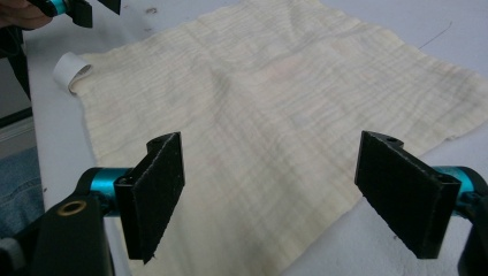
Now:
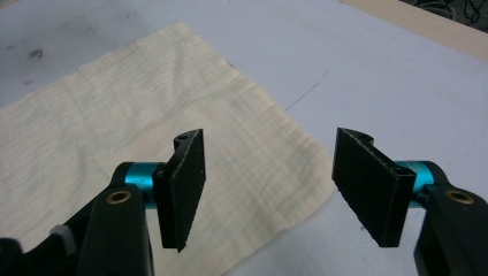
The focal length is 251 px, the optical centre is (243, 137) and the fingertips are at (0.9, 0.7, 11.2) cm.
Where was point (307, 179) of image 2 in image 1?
[468, 96]
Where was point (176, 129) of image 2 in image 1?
[308, 60]
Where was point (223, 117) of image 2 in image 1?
[355, 52]
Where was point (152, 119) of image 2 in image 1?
[280, 53]
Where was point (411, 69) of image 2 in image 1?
out of view
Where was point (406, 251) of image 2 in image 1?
out of view
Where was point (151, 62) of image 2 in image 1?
[267, 14]
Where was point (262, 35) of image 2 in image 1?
out of view
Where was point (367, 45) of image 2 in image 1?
out of view
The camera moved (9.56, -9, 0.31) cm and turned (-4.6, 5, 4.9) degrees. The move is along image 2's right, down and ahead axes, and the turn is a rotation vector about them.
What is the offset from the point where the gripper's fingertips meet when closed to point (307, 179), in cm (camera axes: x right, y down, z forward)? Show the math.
Same point in image 1: (468, 96)
Lens distortion: small
Without the rotation = (468, 96) rotated by (4.6, -5, -4.9) degrees = (430, 61)
Shift in x = 430 − 307 = 123 px
Pixels from centre = 430 − 243 = 187 px
Depth = (focal length × move right − pixels from centre × move ahead) ÷ shift = (251 × 9.56 − 187 × 0.31) ÷ 123 = (2399.56 − 57.97) ÷ 123 = 2341.59 ÷ 123 = 19.0 cm
Right of the camera = (x − centre x) × depth ÷ focal length = (307 − 243) × 19.0 ÷ 251 = 4.8 cm
Down from the camera = (y − centre y) × depth ÷ focal length = (179 − 137) × 19.0 ÷ 251 = 3.2 cm
From the fingertips = (right, down, depth) − fingertips = (4.8, 3.2, 19.0) − (0.9, 0.7, 11.2) = (3.9, 2.5, 7.8) cm
Between the fingers? no
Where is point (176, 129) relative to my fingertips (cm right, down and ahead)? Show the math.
Same point in image 1: (308, 60)
Lens distortion: small
Without the rotation = (308, 60) rotated by (4.6, -5, -4.9) degrees = (279, 34)
Shift in x = 279 − 176 = 103 px
Pixels from centre = 279 − 243 = 36 px
Depth = (focal length × move right − pixels from centre × move ahead) ÷ shift = (251 × 9.56 − 36 × 0.31) ÷ 103 = (2399.56 − 11.16) ÷ 103 = 2388.4 ÷ 103 = 23.2 cm
Right of the camera = (x − centre x) × depth ÷ focal length = (176 − 243) × 23.2 ÷ 251 = -6.2 cm
Down from the camera = (y − centre y) × depth ÷ focal length = (129 − 137) × 23.2 ÷ 251 = -0.7 cm
From the fingertips = (right, down, depth) − fingertips = (-6.2, -0.7, 23.2) − (0.9, 0.7, 11.2) = (-7.1, -1.4, 12.0) cm
Between the fingers? no
